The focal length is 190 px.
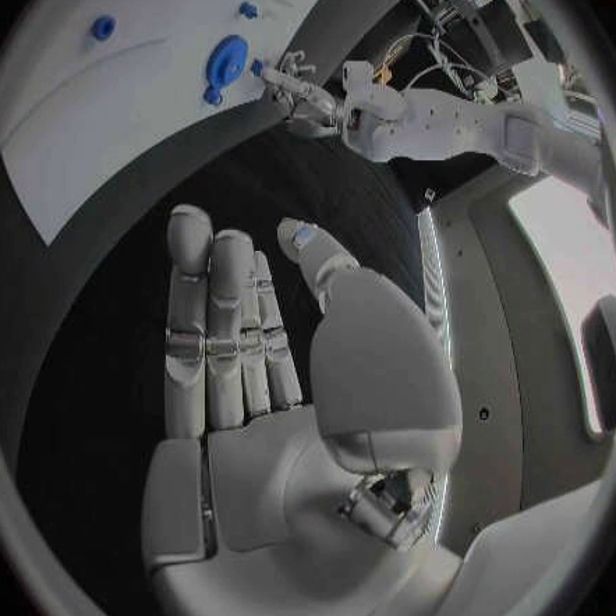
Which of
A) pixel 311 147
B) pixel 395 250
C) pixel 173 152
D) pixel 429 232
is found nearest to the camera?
pixel 173 152

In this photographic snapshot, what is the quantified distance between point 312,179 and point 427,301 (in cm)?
175.0

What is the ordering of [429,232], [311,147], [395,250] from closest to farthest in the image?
[311,147]
[395,250]
[429,232]

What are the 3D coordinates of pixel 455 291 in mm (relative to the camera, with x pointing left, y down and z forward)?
(-1623, -127, 1703)

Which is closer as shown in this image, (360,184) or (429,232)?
(360,184)

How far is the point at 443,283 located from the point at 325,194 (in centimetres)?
170.3

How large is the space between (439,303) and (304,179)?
1.795 metres

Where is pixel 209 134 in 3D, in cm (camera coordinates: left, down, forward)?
(17.8, -25.3, 25.5)

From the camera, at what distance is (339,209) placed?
116.1 centimetres

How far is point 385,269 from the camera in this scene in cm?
143.4

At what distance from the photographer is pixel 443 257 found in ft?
6.602

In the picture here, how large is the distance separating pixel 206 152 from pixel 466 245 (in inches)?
104.14

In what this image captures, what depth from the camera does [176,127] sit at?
156 mm

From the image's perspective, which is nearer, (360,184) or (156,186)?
(156,186)

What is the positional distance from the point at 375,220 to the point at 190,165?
5.005 feet

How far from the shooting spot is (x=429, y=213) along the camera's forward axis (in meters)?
2.561

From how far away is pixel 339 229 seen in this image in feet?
3.658

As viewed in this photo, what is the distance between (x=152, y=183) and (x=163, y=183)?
27 millimetres

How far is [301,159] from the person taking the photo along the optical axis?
1.016m

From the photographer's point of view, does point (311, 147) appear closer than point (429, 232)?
Yes

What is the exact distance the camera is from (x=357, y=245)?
1.216m

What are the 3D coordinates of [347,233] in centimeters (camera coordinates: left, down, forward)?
(-26.1, -38.7, 116.7)

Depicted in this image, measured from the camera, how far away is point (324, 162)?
1.167 metres
